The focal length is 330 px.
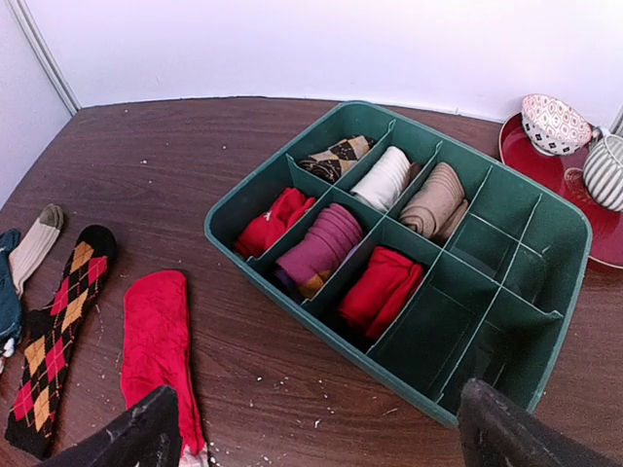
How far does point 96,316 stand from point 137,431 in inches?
13.35

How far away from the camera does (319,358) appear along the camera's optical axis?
28.7cm

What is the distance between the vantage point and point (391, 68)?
458mm

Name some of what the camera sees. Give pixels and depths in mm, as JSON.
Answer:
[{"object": "green tray", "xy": [234, 229], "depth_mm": 311}, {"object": "red plate", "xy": [531, 161], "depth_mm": 397}]

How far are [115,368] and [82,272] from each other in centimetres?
13.6

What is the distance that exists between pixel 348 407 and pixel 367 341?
0.063 m

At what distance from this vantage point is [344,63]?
470mm

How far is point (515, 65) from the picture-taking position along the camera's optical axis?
1.284 ft

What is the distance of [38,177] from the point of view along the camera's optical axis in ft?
1.648

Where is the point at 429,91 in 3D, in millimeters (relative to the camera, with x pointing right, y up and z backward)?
(181, 222, -473)

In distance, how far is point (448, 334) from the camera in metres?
0.284

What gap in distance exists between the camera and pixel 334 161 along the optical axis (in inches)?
13.50

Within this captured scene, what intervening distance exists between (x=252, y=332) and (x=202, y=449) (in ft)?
0.408

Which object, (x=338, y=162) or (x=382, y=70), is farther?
(x=382, y=70)

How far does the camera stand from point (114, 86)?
58.2cm

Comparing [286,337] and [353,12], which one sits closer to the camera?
[286,337]

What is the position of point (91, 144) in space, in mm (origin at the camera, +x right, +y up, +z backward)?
(-439, 170, -530)
